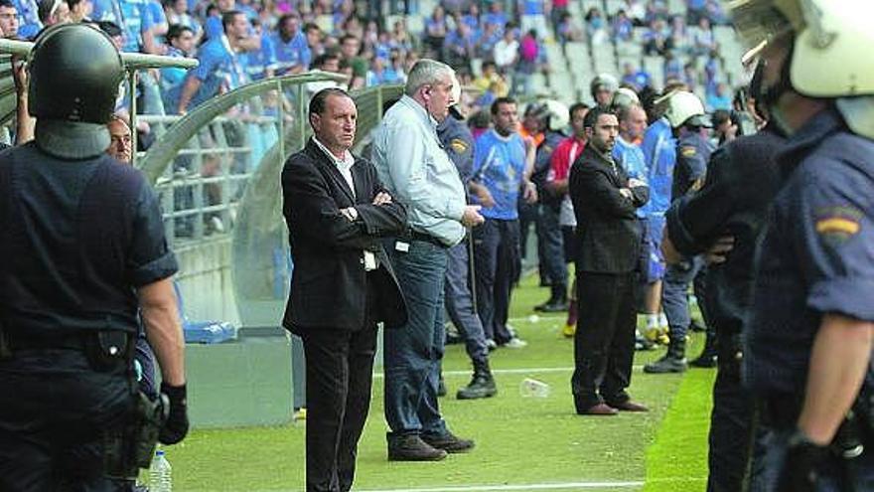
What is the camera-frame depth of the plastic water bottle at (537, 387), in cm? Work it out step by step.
Edges: (520, 386), (550, 389)
True size across the line of sight ≈ 21.3 cm
Size in the image = √((550 − 520)² + (389 − 386)²) = 30 px
Focal length ≈ 1980 px
Depth = focal length × true size / size in the image = 1980 × 21.3 / 30 = 1405.8 cm
